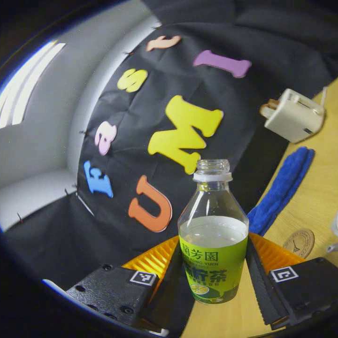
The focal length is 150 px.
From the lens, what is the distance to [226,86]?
0.558 m

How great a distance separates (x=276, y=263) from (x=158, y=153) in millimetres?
706

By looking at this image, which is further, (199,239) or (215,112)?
(215,112)

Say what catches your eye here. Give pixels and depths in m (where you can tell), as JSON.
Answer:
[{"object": "coaster", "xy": [299, 242], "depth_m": 0.165}, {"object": "uncapped water bottle", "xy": [213, 234]}]

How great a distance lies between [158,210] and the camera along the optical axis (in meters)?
0.752

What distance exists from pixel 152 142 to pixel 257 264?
72.1 cm

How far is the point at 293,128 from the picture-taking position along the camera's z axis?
339 mm

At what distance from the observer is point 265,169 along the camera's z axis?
0.509 meters

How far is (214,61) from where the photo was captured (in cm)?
56.2

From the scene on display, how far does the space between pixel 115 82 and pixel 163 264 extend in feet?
3.935

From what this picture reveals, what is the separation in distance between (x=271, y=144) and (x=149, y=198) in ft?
2.142

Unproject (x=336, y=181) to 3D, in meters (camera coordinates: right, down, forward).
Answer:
(0.300, 0.024, 0.142)

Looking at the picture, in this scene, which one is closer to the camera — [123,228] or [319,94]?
[319,94]

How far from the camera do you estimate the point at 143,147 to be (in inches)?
30.75

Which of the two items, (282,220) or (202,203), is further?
(282,220)

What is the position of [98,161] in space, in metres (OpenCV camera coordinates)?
(-0.515, -0.063, 0.996)

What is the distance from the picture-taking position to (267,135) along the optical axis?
49.6 centimetres

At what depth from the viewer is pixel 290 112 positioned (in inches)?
11.37
